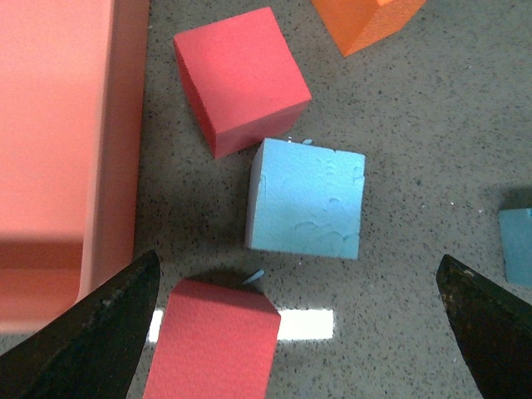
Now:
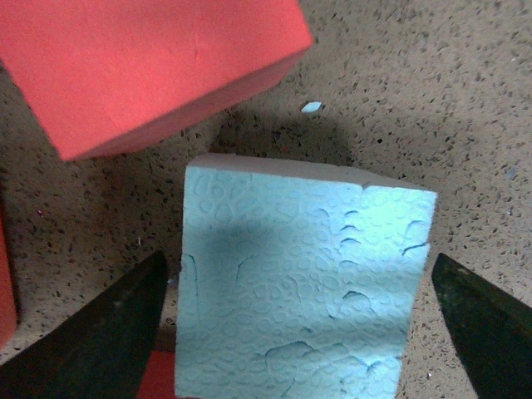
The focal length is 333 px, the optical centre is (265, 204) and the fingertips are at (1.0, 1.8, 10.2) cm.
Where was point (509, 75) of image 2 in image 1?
[408, 131]
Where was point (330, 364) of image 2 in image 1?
[325, 234]
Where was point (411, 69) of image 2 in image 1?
[357, 126]
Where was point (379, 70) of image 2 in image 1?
[341, 126]
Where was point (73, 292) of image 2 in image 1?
[167, 241]
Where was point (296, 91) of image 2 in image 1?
[299, 134]
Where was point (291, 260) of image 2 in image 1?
[305, 180]
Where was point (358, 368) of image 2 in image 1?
[338, 238]
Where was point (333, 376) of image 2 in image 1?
[327, 241]
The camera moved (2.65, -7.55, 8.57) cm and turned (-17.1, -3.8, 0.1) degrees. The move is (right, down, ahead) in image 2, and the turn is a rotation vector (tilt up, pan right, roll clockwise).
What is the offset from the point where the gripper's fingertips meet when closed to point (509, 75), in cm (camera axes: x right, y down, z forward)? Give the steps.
Match in image 1: (408, 131)
Lens distortion: small
Corrected for the turn = (408, 131) rotated by (17.1, 3.8, -0.1) degrees = (455, 11)
Shift in y = 11 - 75 = -64 px
Pixels from centre = 11 - 204 = -193 px
Depth = (focal length × move down - pixels from centre × move ahead) / shift = (333 × (-7.55) - (-193) × 8.57) / (-64) = (-2514.15 - (-1654.01)) / (-64) = -860.14 / (-64) = 13.4 cm
Right of the camera = (x - centre x) × depth / focal length = (509 - 265) × 13.4 / 333 = 9.8 cm
Down from the camera = (y - centre y) × depth / focal length = (75 - 204) × 13.4 / 333 = -5.2 cm
Offset = (right, down, depth) - fingertips = (9.8, -5.2, 13.4) - (1.0, 1.8, 10.2) = (8.8, -7.0, 3.2) cm
If I closed now, would that point be between the fingertips? no
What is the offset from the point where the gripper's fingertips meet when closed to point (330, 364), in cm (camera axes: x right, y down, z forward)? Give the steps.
Match in image 1: (325, 234)
Lens distortion: small
Corrected for the turn = (325, 234) rotated by (17.1, 3.8, -0.1) degrees = (350, 133)
Shift in y = 133 - 364 = -231 px
Pixels from centre = 133 - 204 = -71 px
Depth = (focal length × move down - pixels from centre × move ahead) / shift = (333 × (-7.55) - (-71) × 8.57) / (-231) = (-2514.15 - (-608.47)) / (-231) = -1905.68 / (-231) = 8.2 cm
Right of the camera = (x - centre x) × depth / focal length = (330 - 265) × 8.2 / 333 = 1.6 cm
Down from the camera = (y - centre y) × depth / focal length = (364 - 204) × 8.2 / 333 = 3.9 cm
Offset = (right, down, depth) - fingertips = (1.6, 3.9, 8.2) - (1.0, 1.8, 10.2) = (0.6, 2.1, -2.0) cm
If I closed now, would that point be between the fingertips? maybe
